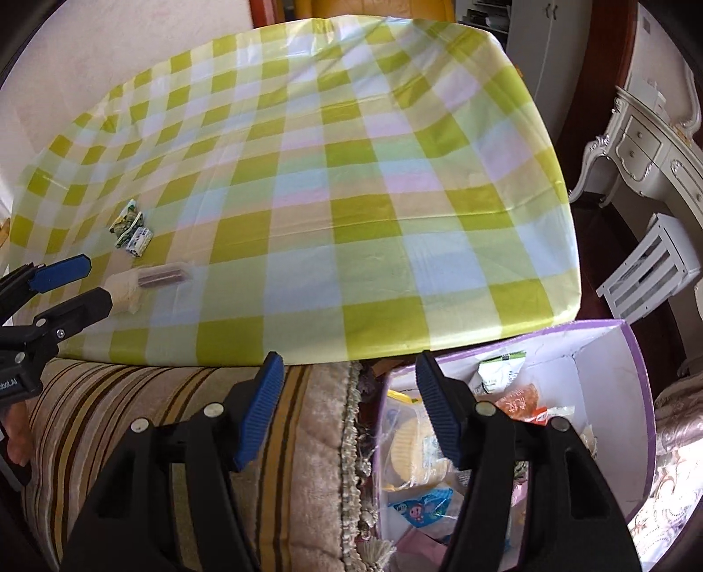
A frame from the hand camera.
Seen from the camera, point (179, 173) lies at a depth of 306 mm.
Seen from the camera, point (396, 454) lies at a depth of 208 mm.
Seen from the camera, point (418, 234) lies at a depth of 218 mm.
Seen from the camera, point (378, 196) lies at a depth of 245 mm.
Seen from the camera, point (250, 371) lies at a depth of 169 mm.
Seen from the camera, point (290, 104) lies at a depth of 368 mm.
